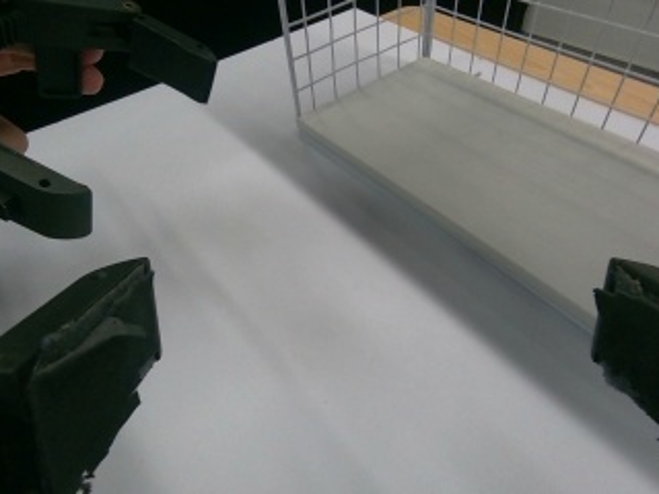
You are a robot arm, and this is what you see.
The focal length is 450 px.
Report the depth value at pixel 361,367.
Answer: approximately 0.235 metres
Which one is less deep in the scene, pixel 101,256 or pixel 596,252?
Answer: pixel 596,252
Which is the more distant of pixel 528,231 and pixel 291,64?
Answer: pixel 291,64
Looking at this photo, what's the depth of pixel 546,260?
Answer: approximately 0.251 metres
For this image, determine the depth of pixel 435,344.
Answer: approximately 0.240 metres
